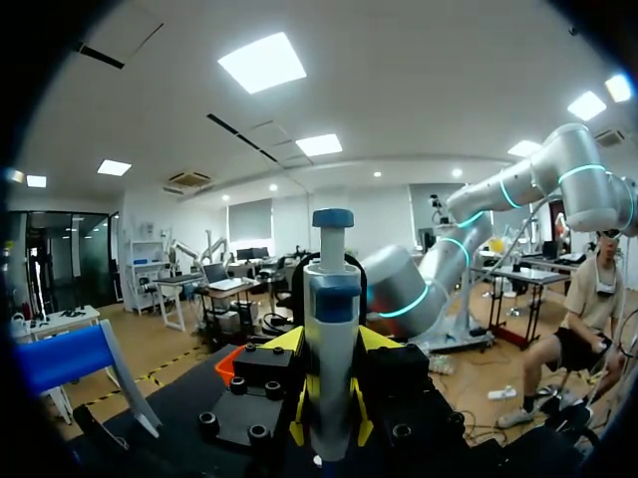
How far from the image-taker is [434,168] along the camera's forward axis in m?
3.682

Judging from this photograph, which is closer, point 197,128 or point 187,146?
point 197,128

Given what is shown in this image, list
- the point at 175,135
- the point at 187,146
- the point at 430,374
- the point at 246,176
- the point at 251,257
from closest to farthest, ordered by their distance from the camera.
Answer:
the point at 430,374 < the point at 175,135 < the point at 187,146 < the point at 246,176 < the point at 251,257

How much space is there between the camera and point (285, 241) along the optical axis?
218.29 inches

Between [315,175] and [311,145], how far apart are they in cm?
126.3

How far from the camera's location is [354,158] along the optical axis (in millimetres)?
3500

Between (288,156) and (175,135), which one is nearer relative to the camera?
(175,135)

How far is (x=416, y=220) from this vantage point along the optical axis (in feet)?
16.010

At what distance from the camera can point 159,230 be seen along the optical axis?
3.680 metres

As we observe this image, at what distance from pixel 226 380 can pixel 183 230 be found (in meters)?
5.342

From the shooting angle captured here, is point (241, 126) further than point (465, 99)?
Yes

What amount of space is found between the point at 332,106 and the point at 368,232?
345.1 cm

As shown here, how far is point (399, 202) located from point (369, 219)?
0.871 metres

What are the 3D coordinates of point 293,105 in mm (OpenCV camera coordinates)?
(-378, -1535, 1849)

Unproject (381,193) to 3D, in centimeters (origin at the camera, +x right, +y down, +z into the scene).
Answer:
(128.4, -136.9, 498.7)

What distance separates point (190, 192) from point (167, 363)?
4101 mm

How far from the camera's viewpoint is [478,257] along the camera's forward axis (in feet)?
13.004

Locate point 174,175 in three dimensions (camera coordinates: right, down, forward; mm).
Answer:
(-2882, -1376, 3010)

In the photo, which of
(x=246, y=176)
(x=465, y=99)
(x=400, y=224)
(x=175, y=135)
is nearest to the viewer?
(x=465, y=99)

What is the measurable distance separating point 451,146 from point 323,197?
10.826ft

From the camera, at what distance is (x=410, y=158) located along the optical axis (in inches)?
130.10

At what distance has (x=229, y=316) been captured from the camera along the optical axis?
2.370m

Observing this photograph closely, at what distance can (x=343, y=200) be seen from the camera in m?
5.148
